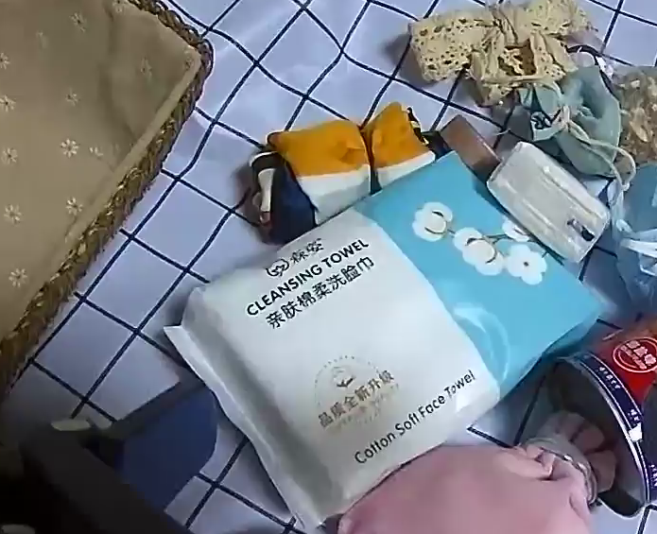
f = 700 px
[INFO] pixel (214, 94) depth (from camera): 0.354 m.
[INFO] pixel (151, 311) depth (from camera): 0.319 m.
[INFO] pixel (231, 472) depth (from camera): 0.281 m.
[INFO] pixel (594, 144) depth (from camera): 0.322 m.
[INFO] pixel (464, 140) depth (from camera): 0.325 m.
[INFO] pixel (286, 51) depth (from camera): 0.364 m.
